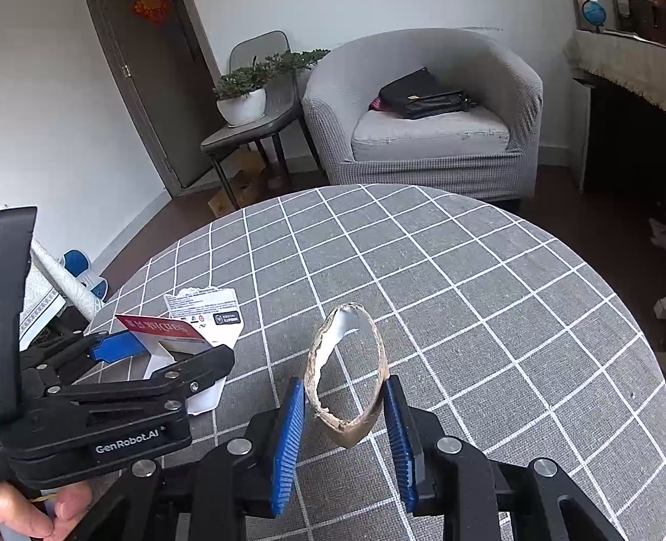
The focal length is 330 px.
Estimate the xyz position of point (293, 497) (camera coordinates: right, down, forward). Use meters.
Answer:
(-0.019, 0.103, 0.121)

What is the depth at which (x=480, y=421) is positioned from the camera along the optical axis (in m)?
0.126

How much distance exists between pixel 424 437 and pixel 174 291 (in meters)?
0.264

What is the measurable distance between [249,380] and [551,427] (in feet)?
0.543

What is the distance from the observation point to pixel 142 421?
9.9 cm

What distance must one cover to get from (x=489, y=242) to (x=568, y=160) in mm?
1472

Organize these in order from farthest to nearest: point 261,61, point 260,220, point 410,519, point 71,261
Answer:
point 71,261
point 261,61
point 260,220
point 410,519

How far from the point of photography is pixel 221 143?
1257 millimetres

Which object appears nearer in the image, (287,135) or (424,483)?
(424,483)

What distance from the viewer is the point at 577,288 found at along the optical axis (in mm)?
162

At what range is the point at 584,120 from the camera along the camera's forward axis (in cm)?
89.0

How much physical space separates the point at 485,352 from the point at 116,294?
36.0 cm

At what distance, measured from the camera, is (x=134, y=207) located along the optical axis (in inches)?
78.15

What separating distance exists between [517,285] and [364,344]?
0.103 m

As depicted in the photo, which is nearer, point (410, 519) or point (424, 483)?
point (424, 483)

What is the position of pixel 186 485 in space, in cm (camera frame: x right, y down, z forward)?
(-3.5, 4.9, 5.8)

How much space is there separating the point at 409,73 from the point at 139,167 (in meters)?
1.899

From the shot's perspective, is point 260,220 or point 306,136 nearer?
point 260,220

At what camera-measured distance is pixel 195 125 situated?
2318 millimetres

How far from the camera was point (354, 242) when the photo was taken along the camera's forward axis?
25.5cm

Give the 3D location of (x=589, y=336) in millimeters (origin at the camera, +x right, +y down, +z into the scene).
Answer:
(143, 33, 136)

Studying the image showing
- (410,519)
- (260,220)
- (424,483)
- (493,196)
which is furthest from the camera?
(493,196)

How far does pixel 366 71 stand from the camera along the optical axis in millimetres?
1129
